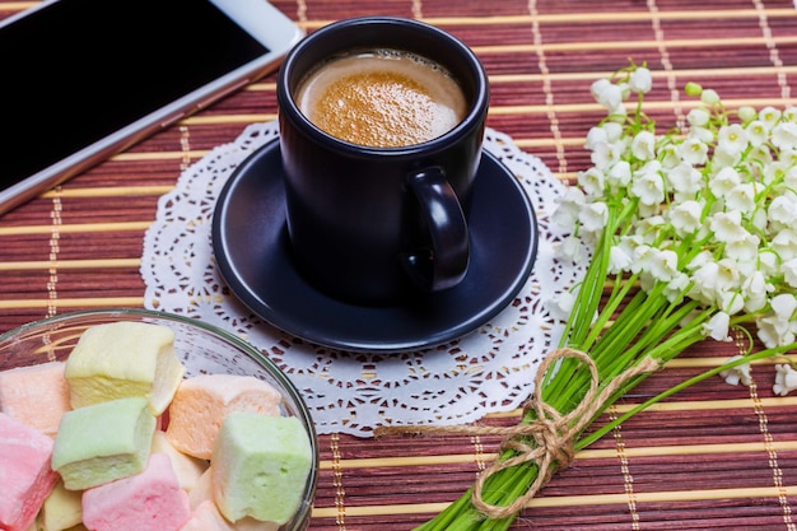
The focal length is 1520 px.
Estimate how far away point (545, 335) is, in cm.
55.8
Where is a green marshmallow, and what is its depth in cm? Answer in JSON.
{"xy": [260, 466], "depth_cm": 46.2}
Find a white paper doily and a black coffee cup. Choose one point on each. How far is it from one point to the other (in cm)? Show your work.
White paper doily: pixel (363, 375), depth ≈ 54.2 cm
Black coffee cup: pixel (380, 187), depth ≈ 51.0 cm
Offset in the image plane ≈ 6.6 cm
Depth offset = 54.2 − 51.0 = 3.2 cm
Total distance = √(offset in the image plane² + depth offset²) = √(6.6² + 3.2²) = 7.3 cm
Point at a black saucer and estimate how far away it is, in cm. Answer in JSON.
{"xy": [358, 324], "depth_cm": 53.9}
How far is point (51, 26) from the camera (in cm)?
62.6
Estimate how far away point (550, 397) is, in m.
0.53
